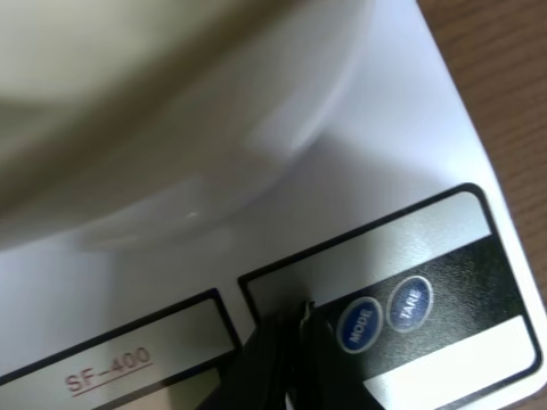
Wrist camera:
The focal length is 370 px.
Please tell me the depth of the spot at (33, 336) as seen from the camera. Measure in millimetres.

98

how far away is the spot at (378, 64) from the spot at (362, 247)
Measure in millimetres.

48

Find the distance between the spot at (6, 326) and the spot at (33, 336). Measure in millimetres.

8

